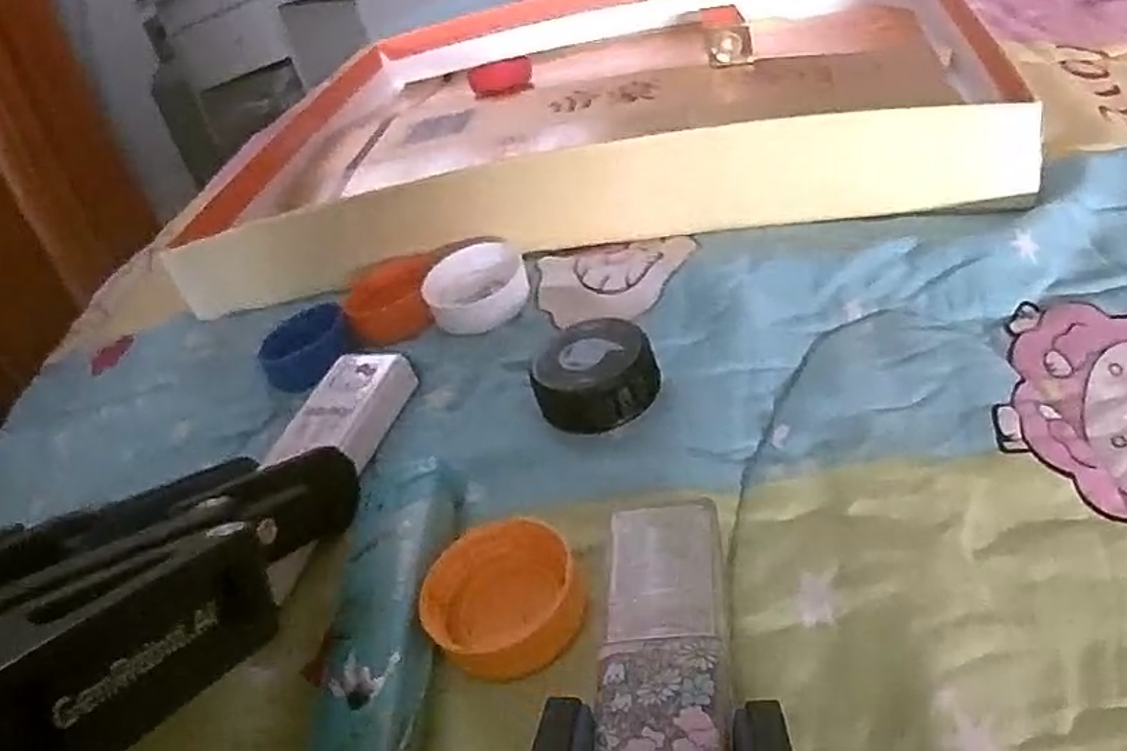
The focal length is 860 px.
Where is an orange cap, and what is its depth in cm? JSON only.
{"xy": [504, 590], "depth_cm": 15.6}
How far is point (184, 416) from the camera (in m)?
0.241
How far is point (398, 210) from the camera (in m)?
0.245
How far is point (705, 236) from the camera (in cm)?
24.0
